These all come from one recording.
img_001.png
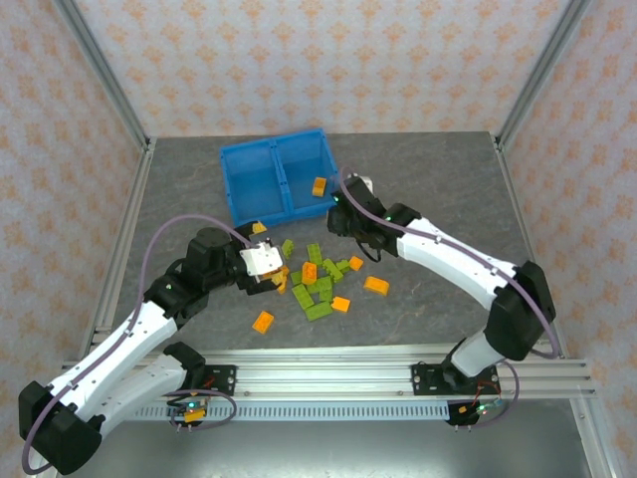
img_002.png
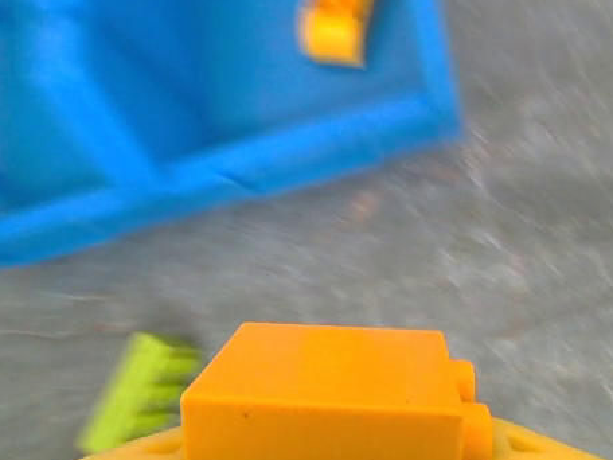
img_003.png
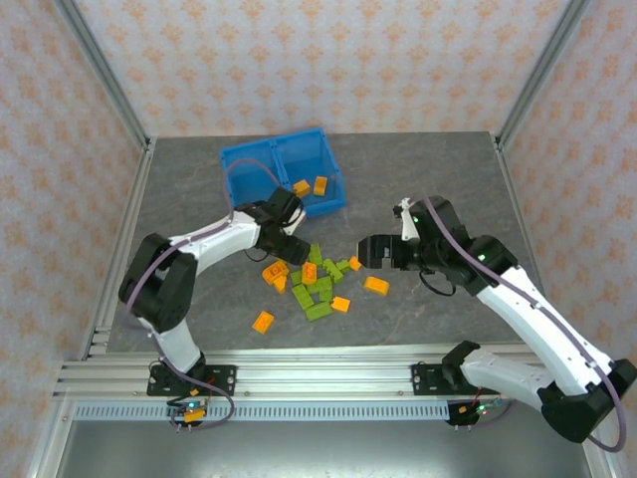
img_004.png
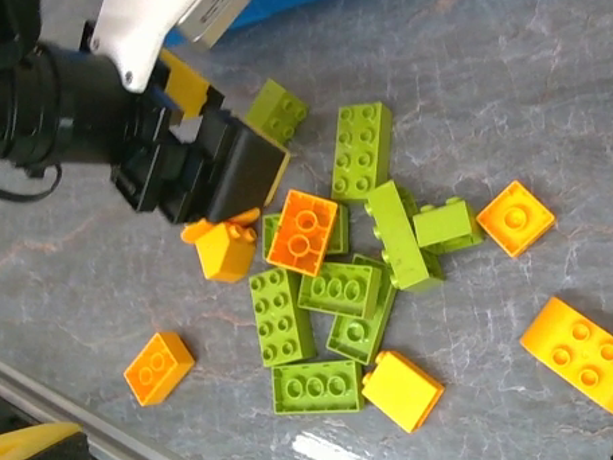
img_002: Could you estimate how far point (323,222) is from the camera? roughly 28.8 cm
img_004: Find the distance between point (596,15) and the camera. roughly 29.7 cm
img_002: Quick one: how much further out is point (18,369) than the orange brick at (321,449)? roughly 26.3 cm
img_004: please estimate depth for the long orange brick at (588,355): roughly 25.2 cm
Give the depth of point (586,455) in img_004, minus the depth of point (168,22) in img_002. -4.4 cm
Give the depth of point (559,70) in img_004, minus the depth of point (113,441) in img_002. 4.2 cm
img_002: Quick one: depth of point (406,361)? roughly 8.0 cm
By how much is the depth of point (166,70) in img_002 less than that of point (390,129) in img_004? 6.6 cm
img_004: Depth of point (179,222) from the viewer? roughly 29.1 cm
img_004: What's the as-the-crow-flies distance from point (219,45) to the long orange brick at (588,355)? roughly 36.7 cm
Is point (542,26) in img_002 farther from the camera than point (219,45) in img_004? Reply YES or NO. NO
